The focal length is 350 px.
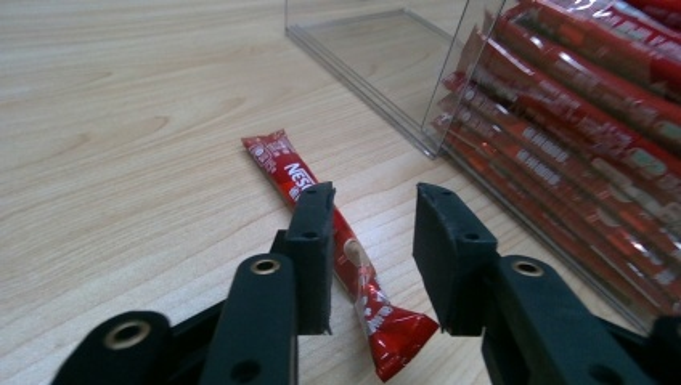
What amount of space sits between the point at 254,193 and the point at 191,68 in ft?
0.433

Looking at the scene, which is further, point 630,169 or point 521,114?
point 521,114

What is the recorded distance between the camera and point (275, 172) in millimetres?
183

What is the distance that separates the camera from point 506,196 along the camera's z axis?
7.64 inches

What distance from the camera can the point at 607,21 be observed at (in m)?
0.149

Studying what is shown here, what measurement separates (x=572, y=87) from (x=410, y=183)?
9.1 centimetres

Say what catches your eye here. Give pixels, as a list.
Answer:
- sachet [297,182]

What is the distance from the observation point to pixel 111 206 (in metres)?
0.165

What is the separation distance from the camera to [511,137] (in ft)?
0.585

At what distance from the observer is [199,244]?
158 mm

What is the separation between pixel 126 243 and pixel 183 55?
171mm

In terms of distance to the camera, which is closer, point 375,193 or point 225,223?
point 225,223

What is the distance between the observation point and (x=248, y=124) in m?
0.220

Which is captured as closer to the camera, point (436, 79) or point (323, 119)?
point (323, 119)

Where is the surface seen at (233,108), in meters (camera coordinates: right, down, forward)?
(-0.069, -0.055, 0.229)

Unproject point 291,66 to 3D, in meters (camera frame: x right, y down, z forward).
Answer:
(-0.037, -0.099, 0.275)

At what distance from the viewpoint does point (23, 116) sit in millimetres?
196

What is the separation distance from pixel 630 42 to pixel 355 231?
0.137 m
